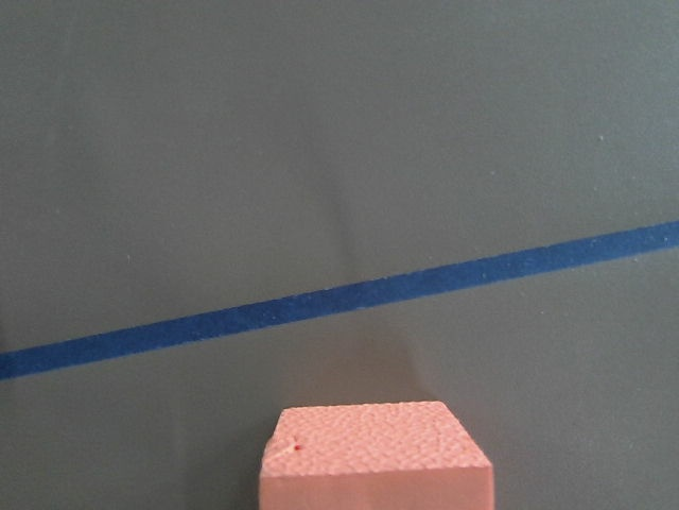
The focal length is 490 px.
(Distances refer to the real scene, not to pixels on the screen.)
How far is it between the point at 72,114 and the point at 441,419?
0.565ft

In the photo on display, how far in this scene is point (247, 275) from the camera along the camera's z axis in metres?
0.183

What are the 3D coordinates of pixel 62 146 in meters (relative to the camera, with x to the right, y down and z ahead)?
(-0.104, -0.042, 0.184)

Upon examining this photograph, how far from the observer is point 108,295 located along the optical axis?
7.20 inches

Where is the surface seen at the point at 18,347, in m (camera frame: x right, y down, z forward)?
(-0.119, 0.034, 0.182)

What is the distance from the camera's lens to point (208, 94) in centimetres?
18.4

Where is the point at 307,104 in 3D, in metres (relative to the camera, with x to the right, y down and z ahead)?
(-0.012, -0.057, 0.184)

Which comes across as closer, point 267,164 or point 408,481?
point 408,481

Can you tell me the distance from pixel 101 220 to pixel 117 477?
0.312ft

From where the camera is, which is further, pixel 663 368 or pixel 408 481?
pixel 663 368

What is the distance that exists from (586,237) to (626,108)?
5.1cm

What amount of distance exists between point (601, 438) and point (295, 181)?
148mm

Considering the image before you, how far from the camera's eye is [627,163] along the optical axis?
18.5 centimetres

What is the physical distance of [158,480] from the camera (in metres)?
0.181

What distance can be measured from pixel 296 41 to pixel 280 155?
0.142 ft

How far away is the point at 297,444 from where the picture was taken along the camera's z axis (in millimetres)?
142

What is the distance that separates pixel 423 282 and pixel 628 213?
81 mm

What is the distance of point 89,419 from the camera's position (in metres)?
0.182

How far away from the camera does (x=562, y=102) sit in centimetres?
18.5

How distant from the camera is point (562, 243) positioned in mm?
184
